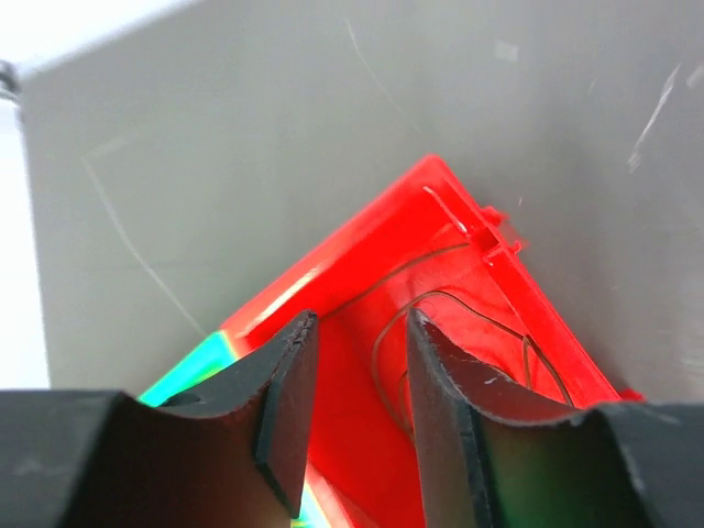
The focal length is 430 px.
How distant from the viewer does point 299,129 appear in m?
0.256

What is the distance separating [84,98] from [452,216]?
0.350 meters

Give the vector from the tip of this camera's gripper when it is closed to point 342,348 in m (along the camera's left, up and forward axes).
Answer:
(0.009, -0.028, 0.094)

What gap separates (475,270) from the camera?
0.212 m

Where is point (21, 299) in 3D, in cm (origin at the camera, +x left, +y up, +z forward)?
(32.5, -3.4, 41.0)

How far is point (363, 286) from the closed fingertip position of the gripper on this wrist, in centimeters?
8.1

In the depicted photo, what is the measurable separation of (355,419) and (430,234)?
0.103 meters

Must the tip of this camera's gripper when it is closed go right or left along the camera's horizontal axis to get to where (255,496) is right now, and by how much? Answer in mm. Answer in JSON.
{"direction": "left", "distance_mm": 18}

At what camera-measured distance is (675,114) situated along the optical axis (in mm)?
175

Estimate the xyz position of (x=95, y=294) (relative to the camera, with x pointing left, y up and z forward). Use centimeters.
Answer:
(22.0, -2.5, 35.7)

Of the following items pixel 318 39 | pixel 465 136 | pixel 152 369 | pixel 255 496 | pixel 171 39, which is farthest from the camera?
pixel 152 369

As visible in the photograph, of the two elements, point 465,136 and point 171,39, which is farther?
point 171,39

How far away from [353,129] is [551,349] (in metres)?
0.162

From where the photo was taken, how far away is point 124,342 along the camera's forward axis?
1.126 ft

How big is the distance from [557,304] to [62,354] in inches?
16.15

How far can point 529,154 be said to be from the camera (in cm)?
20.1

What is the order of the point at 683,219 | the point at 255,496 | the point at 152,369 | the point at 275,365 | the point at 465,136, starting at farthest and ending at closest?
the point at 152,369
the point at 465,136
the point at 683,219
the point at 275,365
the point at 255,496

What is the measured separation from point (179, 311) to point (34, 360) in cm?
21.0

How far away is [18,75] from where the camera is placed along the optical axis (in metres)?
0.388

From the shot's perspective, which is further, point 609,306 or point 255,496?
point 609,306

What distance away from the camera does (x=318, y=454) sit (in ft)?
0.637

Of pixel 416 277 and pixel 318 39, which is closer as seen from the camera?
pixel 416 277

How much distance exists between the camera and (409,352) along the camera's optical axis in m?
0.133

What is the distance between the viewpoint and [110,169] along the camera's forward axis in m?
0.338

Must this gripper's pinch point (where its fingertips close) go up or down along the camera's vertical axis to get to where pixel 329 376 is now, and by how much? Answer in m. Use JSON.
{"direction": "down", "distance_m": 0.042}

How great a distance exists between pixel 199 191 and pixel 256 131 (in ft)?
0.203

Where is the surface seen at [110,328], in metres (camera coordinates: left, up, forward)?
(0.203, -0.052, 0.351)
